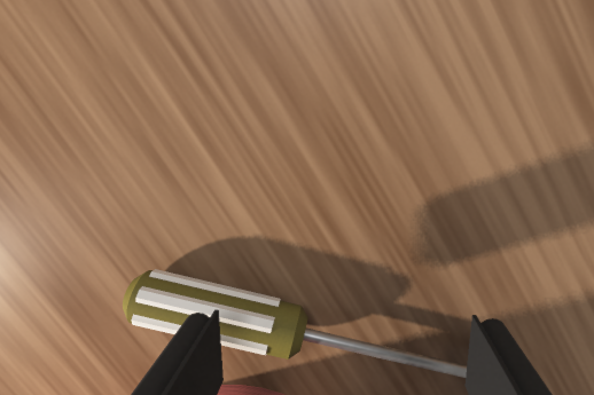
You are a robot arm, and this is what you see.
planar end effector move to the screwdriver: Left: 29 millimetres, up: 1 millimetre
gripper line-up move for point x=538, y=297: Right: 65 millimetres, up: 0 millimetres
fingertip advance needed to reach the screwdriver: 12 millimetres
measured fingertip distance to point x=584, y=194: 87 millimetres
